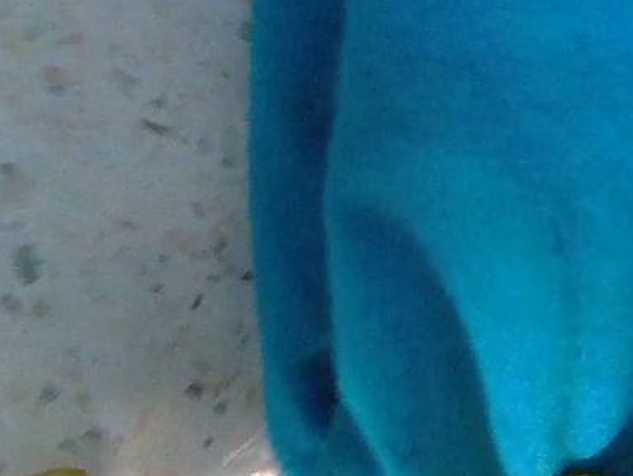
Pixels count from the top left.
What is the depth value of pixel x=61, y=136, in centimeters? 8.4
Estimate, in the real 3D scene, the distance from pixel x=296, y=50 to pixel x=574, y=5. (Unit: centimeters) 3.4
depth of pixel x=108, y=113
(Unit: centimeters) 8.3
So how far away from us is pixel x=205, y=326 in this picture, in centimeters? 9.0
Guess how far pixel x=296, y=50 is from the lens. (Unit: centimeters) 8.0
